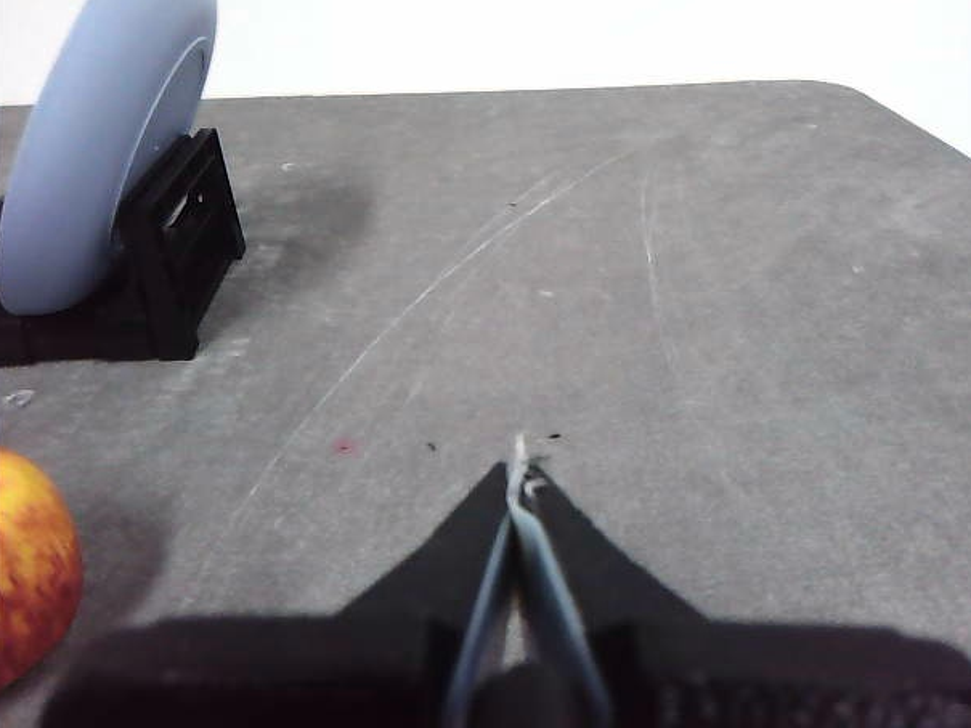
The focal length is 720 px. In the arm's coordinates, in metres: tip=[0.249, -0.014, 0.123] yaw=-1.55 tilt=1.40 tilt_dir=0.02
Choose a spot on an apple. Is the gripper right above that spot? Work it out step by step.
Apple: pixel (24, 560)
Spot straight below the gripper: below the picture
Gap right in the picture ≈ -0.136 m
Gap up in the picture ≈ 0.041 m
Picture right, in the arm's axes = (cos(yaw), sin(yaw)) = (cos(-1.55), sin(-1.55)) = (0.021, -1.000)
Picture up, in the arm's axes = (-sin(yaw), cos(yaw)) = (1.000, 0.021)
Move = gap right * picture right + gap up * picture up = -0.136 * (0.021, -1.000) + 0.041 * (1.000, 0.021) = (0.038, 0.137) m
Target = tip + move = (0.249, -0.014) + (0.038, 0.137) = (0.287, 0.123) m
Distance to move = sqrt(0.038^2 + 0.137^2) = 0.142 m
Lined up (within 0.02 m)? 0.142 >= 0.02, so no
